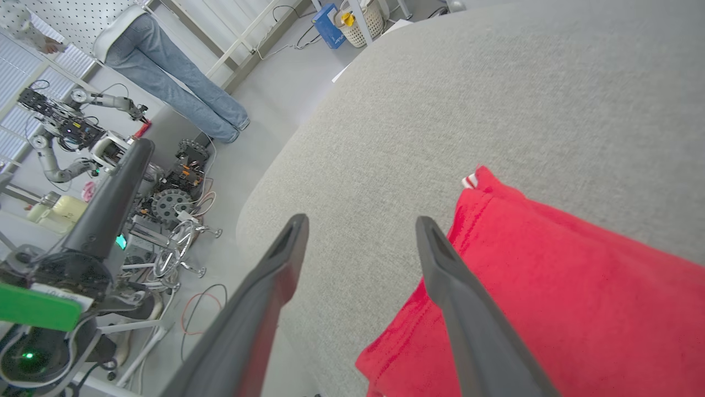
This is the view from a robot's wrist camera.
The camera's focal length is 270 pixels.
Measure how far the spot at pixel column 109, row 196 and the spot at pixel column 443, row 54 are from each other.
A. 14 in
B. 9 in
A.
Camera distance of the spot at pixel column 109, row 196?
A. 5 in
B. 7 in
C. 3 in
B.
How much distance separates the camera from the spot at pixel column 198, row 302?
A. 42 in
B. 84 in
A.
need distance the spot at pixel column 313, row 273 to the spot at pixel column 198, row 302
A. 41 in
B. 16 in
C. 26 in
A.
Find how much deeper the spot at pixel column 299, row 203 is than the spot at pixel column 313, row 273 in this image.
A. 1 in
B. 6 in
C. 3 in
C.
Does the spot at pixel column 443, row 54 fall at a range of less than 20 in from the camera?
A. No
B. Yes
B.
Please verify whether the lens is less than 8.2 in from the spot at pixel column 386, row 185.
A. Yes
B. No
B.
Where along the depth axis is the spot at pixel column 142, row 252, counting from the camera?
A. 103 in
B. 61 in
B.
